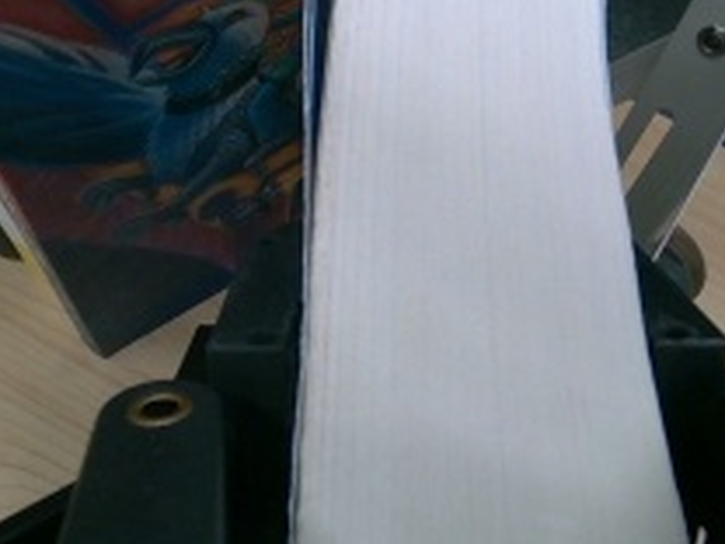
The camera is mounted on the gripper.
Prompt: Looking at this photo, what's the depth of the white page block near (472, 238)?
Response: about 78 mm

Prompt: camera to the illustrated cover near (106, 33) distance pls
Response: about 166 mm

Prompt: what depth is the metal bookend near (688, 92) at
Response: about 229 mm

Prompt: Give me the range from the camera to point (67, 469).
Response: about 292 mm

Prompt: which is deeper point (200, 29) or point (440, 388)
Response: point (200, 29)

